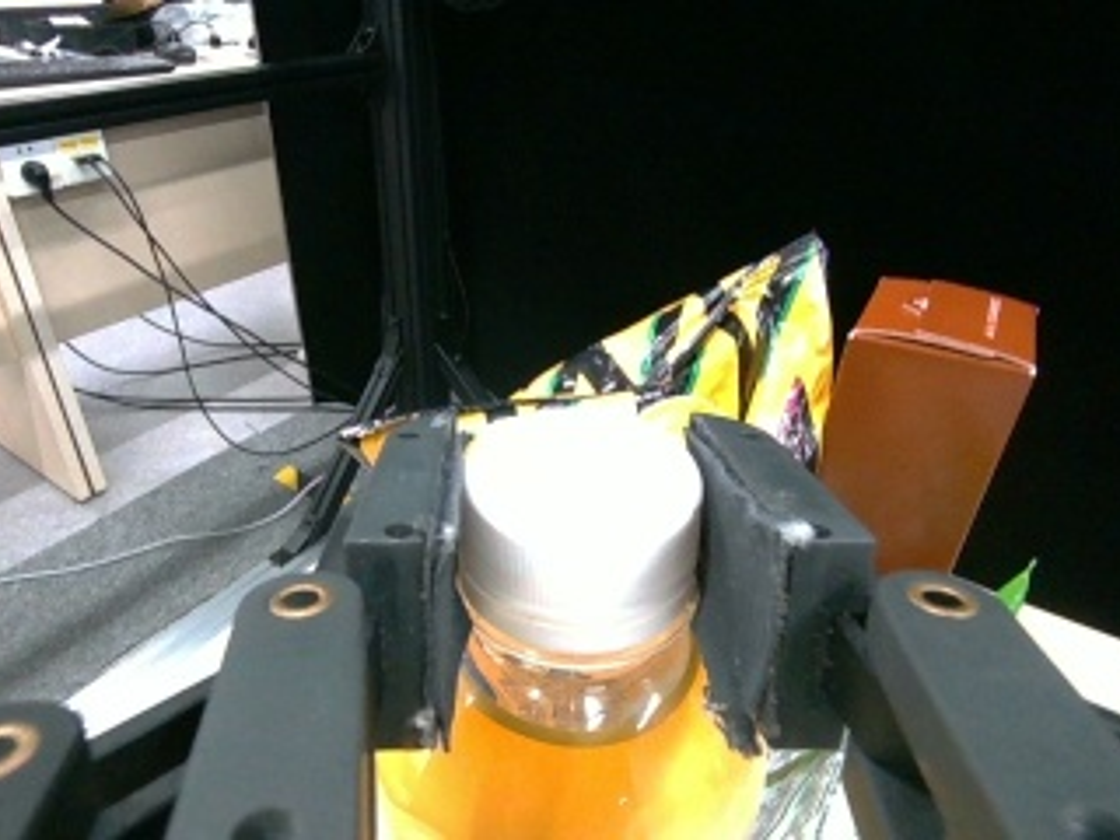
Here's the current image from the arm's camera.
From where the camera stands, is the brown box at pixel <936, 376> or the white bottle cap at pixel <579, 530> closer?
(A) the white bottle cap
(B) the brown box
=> (A)
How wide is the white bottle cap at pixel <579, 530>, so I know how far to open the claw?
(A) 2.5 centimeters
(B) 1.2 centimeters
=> (A)
